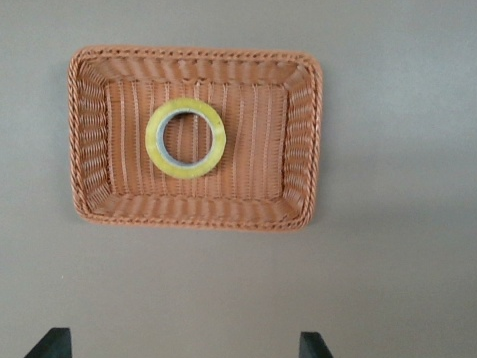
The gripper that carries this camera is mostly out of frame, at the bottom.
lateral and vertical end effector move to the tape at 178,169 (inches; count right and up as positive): -1, +3
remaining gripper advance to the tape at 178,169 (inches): 16
